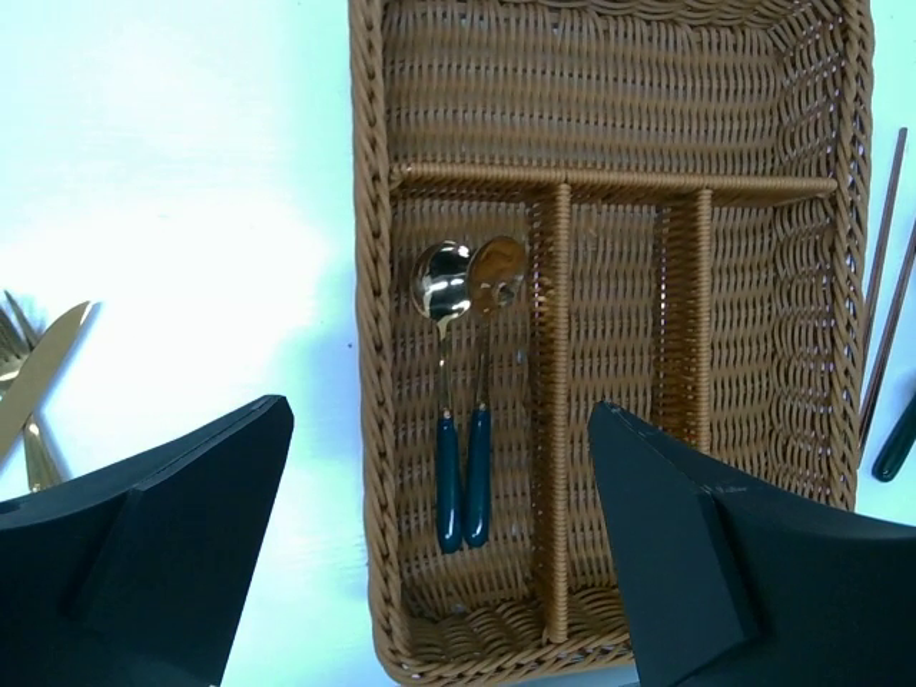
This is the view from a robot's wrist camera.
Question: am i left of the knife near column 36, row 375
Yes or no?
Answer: no

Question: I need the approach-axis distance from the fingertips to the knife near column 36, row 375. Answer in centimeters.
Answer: approximately 9.0 cm

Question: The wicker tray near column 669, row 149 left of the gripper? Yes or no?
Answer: no

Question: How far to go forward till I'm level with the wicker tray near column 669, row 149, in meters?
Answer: approximately 0.241 m

